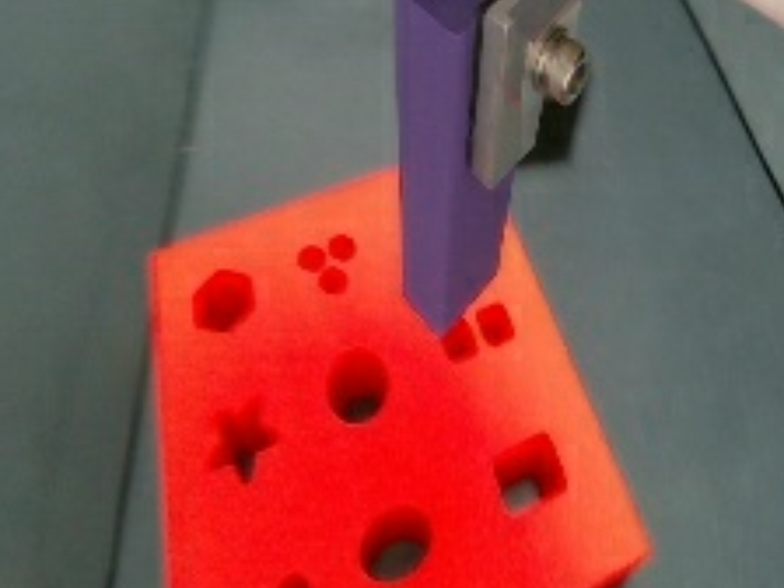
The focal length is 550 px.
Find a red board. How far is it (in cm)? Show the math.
Location: (348, 484)
Opposite edges: (163, 433), (593, 410)
Apparent size = √((593 − 163)² + (433 − 410)²) = 431 px
Physical size ≈ 23.7 cm
Depth = focal length × physical size / apparent size = 550 × 23.7 / 431 = 30.2 cm
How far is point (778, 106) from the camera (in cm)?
47.0
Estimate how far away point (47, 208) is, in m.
0.346
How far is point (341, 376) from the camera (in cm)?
33.0
